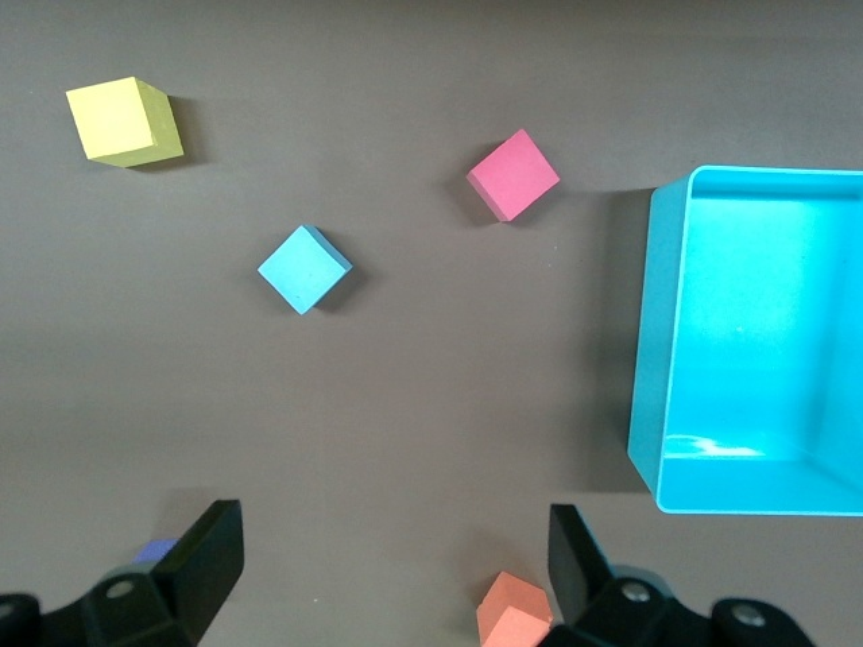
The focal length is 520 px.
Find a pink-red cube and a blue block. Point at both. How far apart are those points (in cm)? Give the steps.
Pink-red cube: pixel (514, 175), depth ≈ 47.7 cm
Blue block: pixel (306, 266), depth ≈ 49.3 cm
Difference across the image ≈ 21.0 cm
Depth difference = 49.3 − 47.7 = 1.6 cm
Distance = √(difference across the image² + depth difference²) = √(21.0² + 1.6²) = 21.1 cm
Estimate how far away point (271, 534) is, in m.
0.602
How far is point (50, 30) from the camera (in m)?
0.506
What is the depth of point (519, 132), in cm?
47.1
